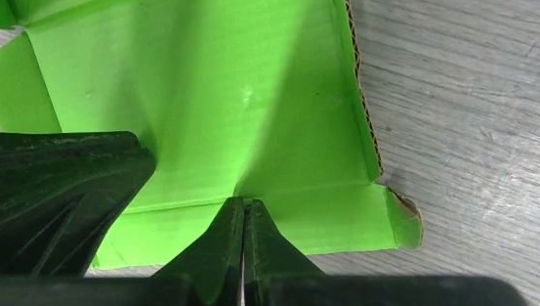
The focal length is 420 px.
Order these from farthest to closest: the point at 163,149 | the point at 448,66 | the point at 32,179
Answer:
the point at 163,149 → the point at 448,66 → the point at 32,179

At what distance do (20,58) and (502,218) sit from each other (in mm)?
177

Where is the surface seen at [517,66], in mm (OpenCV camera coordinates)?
(67, -23, 118)

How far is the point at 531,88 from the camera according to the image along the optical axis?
118 millimetres

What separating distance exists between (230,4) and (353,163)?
6.3cm

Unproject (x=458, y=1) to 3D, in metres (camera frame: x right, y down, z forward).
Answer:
(0.051, -0.041, 0.117)

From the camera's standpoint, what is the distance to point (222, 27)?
0.443ft

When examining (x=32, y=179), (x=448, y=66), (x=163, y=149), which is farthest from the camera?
(x=163, y=149)

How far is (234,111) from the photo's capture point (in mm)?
142

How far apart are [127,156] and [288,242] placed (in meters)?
0.066

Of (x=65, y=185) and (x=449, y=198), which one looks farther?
(x=449, y=198)

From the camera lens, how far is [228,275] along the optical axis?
81 mm

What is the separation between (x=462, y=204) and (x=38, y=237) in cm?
12.3

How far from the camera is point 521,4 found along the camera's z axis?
0.113 meters

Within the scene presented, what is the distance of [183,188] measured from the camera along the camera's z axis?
0.512ft

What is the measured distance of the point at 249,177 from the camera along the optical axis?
147 millimetres

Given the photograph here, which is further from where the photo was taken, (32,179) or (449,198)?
(449,198)

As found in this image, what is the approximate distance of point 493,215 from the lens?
0.130 meters

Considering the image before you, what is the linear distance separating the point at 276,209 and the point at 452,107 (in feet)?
0.212

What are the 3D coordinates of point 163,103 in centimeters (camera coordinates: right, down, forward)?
(-3.8, -1.8, 14.8)

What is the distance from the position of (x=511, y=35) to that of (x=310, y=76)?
0.055 meters

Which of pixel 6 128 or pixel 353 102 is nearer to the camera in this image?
pixel 353 102

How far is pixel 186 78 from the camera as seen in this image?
143mm
